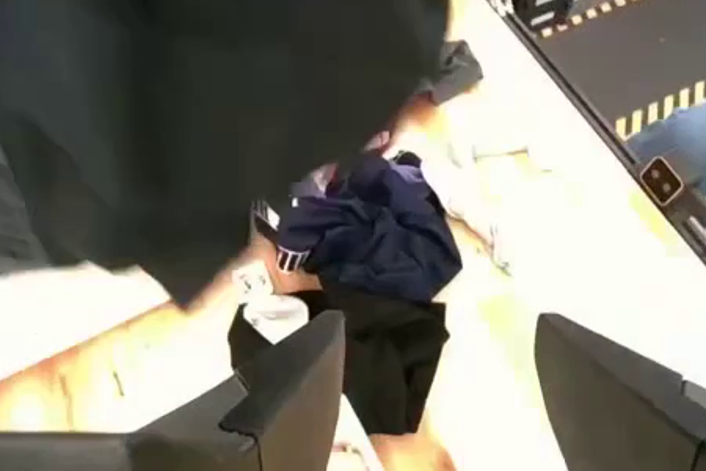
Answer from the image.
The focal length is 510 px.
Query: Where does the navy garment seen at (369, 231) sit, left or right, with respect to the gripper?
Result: I'd say left.
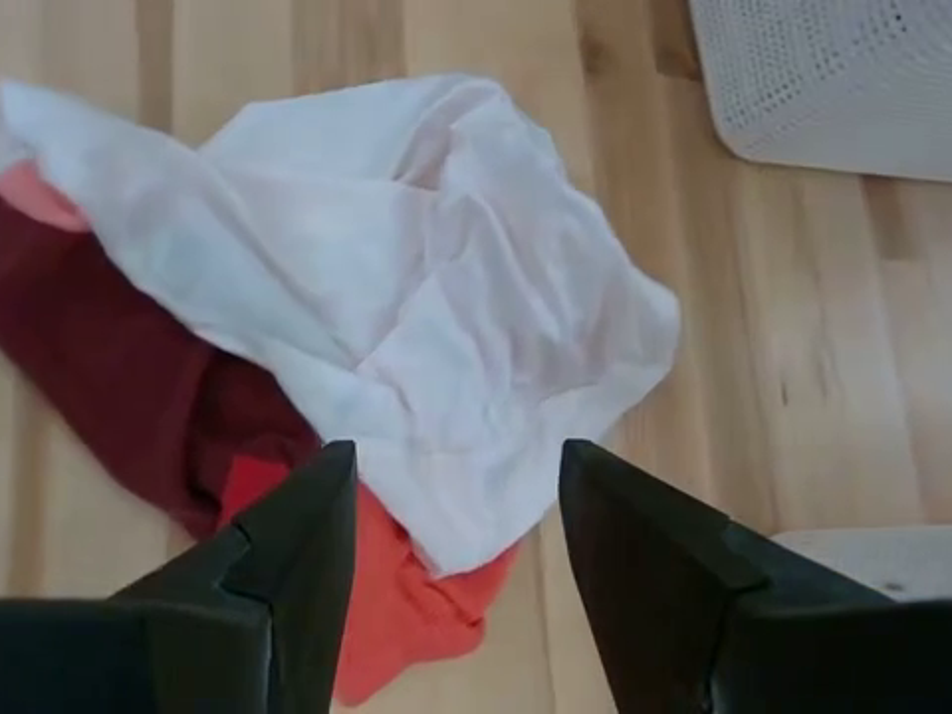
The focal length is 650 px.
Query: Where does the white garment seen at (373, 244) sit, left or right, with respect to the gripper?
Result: I'd say left.
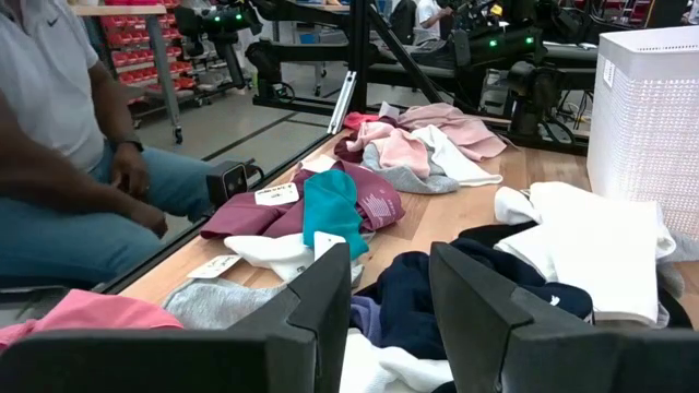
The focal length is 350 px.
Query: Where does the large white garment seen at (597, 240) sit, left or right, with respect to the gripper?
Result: I'd say right.
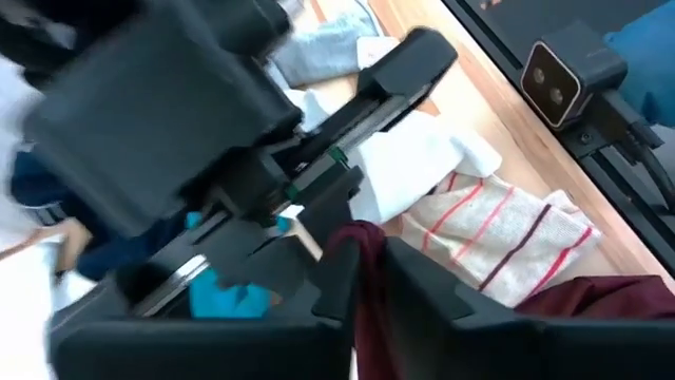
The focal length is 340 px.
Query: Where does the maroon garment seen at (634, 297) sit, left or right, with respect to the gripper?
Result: I'd say right.
